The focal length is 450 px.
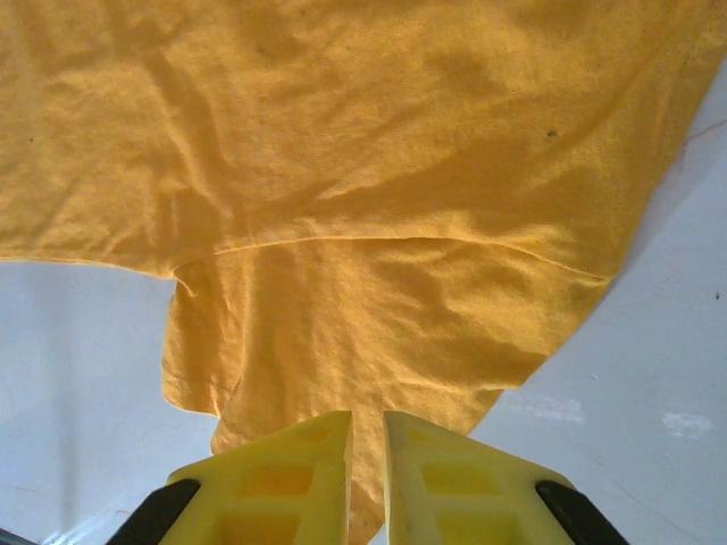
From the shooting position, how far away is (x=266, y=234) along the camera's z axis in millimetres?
204

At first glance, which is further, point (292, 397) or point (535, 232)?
point (292, 397)

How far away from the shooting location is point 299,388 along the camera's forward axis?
0.217 m

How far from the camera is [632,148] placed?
136mm

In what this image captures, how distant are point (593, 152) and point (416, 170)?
60mm

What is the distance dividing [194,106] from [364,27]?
0.290 feet

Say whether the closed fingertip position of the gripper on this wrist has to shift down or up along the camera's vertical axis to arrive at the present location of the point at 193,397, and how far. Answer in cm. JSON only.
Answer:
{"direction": "down", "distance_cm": 3.5}

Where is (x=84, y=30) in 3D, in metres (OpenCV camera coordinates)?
(-0.139, -0.122, 0.222)

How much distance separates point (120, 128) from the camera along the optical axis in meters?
0.228

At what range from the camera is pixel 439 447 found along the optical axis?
7.4 cm

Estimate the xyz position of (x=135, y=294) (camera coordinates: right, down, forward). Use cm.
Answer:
(-12.9, 1.3, 25.3)

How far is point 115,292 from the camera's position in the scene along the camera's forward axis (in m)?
0.261

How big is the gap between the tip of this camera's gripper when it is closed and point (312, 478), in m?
0.030

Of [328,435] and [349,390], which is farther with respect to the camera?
[349,390]

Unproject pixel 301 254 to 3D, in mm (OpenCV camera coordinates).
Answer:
(-27, -8, 200)

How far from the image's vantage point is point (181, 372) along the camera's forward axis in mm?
241

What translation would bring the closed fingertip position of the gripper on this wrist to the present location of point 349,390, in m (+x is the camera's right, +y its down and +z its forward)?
(-0.007, 0.021, 0.112)

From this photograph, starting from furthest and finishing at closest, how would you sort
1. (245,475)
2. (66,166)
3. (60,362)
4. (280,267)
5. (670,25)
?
1. (60,362)
2. (66,166)
3. (280,267)
4. (670,25)
5. (245,475)

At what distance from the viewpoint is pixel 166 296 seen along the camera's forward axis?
24.3 centimetres

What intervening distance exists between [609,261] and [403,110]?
3.51 inches

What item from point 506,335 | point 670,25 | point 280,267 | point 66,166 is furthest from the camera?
point 66,166

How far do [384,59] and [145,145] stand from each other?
0.131 metres

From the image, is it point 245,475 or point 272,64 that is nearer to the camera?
point 245,475

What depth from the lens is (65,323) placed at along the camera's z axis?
28.9cm

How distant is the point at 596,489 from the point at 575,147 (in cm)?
12.9

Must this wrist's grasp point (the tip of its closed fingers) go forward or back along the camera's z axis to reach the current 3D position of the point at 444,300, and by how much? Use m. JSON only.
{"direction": "forward", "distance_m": 0.082}

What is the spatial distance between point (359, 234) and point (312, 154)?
0.039 m
